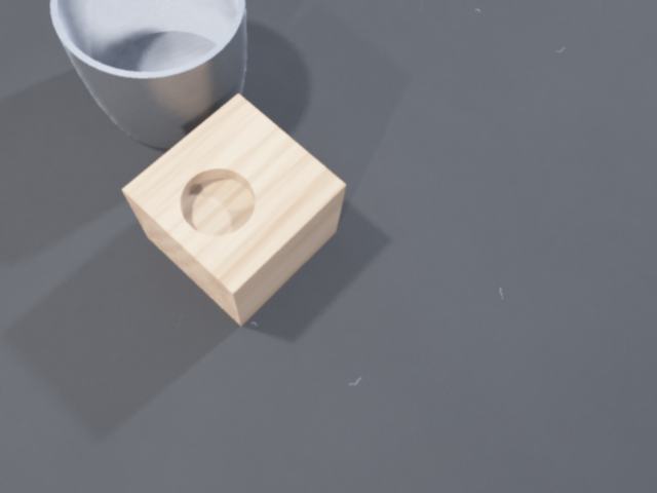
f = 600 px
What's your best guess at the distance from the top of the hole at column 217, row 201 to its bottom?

approximately 0.01m

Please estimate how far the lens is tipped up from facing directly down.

approximately 22°

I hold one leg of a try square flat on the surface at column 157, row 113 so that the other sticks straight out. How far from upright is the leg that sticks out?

approximately 87°

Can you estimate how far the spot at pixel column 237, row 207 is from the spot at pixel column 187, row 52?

approximately 0.14m

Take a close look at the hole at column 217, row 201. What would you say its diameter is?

approximately 0.04m

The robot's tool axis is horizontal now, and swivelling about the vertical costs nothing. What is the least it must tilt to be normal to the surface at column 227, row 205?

approximately 90°

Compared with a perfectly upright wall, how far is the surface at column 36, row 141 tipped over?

approximately 90°

